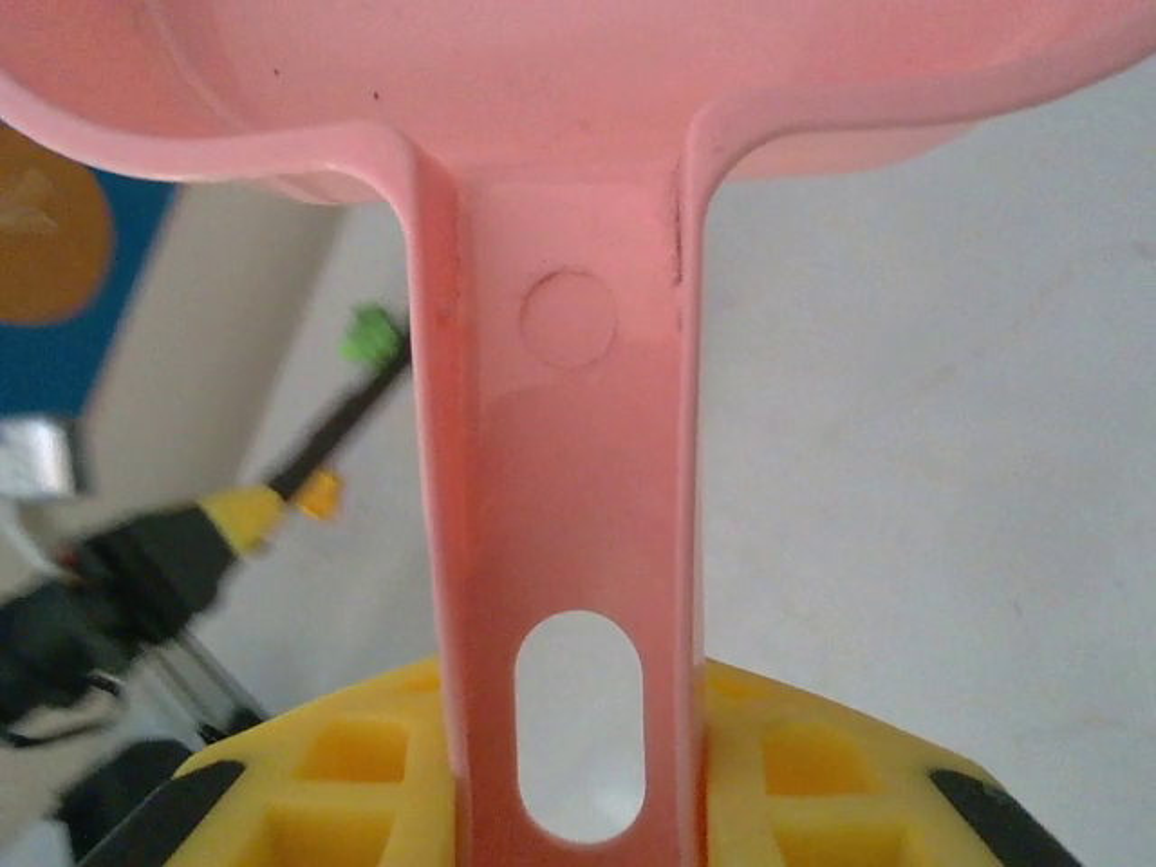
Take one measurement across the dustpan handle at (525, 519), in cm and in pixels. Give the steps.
Physical span ~ 2.6 cm
Endpoints: (431, 520), (695, 519)
Apparent span = sqrt((695 - 431)**2 + (520 - 519)**2) = 264 px
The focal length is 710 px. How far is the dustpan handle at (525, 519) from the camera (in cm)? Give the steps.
Distance = focal length * physical span / apparent span = 710 * 2.6 / 264 = 7.0 cm
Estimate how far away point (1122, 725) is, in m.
0.28
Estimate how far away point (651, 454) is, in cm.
7.1
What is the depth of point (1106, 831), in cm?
27.9
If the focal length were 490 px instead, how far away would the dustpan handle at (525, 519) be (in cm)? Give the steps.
Distance = focal length * physical span / apparent span = 490 * 2.6 / 264 = 4.8 cm
